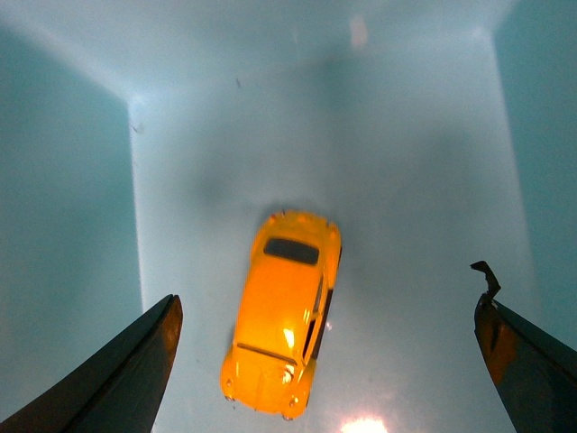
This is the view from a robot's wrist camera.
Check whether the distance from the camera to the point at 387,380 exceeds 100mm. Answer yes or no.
Yes.
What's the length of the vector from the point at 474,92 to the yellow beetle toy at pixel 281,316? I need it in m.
About 0.156m, straight-line.
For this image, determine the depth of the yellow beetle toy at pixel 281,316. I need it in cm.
Maybe 15.7cm.
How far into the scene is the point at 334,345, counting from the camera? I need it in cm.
It's 19.2cm away.
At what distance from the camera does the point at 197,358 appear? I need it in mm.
Estimated at 204mm.
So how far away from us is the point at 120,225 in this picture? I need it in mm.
It's 199mm away.
